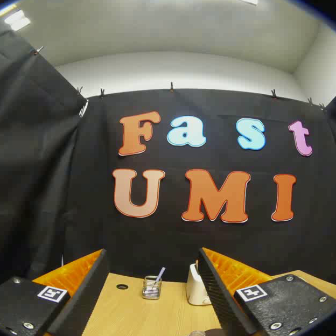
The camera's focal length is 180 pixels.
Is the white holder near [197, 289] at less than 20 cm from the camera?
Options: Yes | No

No

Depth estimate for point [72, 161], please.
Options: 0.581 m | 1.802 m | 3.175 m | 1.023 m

1.023 m

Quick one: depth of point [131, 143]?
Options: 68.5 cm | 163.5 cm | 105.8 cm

105.8 cm

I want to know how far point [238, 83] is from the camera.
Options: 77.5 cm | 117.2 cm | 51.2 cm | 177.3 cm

177.3 cm

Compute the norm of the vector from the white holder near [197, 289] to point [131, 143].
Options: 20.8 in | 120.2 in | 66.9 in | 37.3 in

37.3 in

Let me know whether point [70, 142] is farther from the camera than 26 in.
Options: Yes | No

Yes

